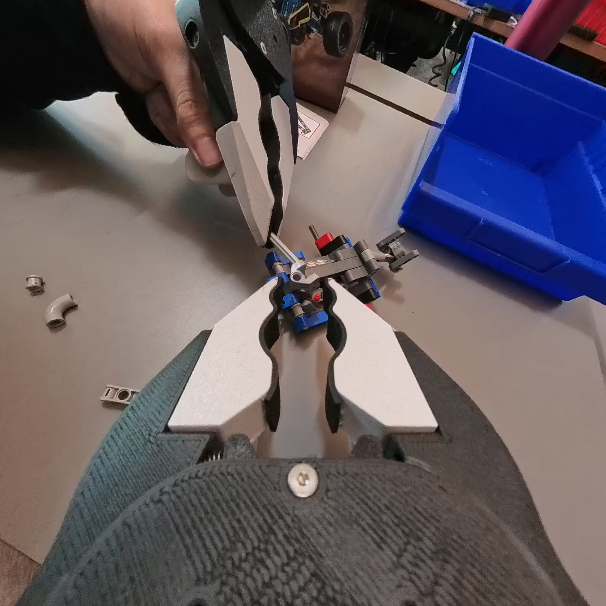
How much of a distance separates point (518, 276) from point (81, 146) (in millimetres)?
426

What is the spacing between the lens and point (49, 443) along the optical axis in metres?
0.12

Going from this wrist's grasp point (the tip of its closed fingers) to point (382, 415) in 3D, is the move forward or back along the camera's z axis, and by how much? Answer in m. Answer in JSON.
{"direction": "back", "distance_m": 0.087}

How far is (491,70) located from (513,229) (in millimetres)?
284

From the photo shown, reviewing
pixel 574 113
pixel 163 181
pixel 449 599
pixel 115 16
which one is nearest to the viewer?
pixel 449 599

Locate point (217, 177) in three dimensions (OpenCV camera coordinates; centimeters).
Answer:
(-5.3, -7.8, 15.8)

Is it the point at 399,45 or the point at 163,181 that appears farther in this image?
the point at 399,45

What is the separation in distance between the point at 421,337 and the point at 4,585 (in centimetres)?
25.0

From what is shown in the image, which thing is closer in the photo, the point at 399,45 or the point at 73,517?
the point at 73,517

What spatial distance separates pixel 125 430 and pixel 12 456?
0.12 metres

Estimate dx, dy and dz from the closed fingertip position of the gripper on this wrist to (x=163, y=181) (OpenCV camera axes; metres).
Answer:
(-0.125, -0.094, 0.074)

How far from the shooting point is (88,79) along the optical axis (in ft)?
0.58

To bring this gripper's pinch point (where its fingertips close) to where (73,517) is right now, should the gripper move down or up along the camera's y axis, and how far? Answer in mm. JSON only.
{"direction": "down", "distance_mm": 55}

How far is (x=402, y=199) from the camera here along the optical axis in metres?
0.29

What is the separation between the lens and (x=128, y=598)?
0.04m

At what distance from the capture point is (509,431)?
0.580 ft

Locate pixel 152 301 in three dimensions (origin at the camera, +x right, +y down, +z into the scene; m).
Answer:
(-0.101, -0.001, 0.171)

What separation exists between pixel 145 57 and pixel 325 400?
0.754 ft

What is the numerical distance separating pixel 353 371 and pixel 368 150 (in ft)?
1.11

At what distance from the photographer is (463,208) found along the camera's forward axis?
21.3cm

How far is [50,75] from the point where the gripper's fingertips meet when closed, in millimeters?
229

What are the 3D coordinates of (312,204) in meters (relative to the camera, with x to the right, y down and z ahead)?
(0.009, -0.099, 0.254)

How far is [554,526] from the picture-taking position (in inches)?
6.00

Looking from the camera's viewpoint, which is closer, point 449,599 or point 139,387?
point 449,599

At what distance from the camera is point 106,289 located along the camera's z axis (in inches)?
6.61

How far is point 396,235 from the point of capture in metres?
0.20

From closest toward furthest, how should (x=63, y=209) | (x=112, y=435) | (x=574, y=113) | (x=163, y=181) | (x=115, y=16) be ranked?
(x=112, y=435)
(x=115, y=16)
(x=63, y=209)
(x=163, y=181)
(x=574, y=113)
